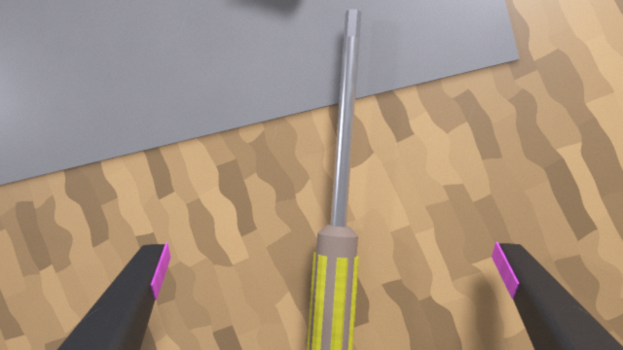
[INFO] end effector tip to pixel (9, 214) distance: 13.5 cm.
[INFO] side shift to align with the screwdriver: 0.2 cm right.
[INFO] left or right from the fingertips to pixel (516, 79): Right.
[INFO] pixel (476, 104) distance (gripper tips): 7.4 cm.
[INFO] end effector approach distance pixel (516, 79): 4.2 cm.
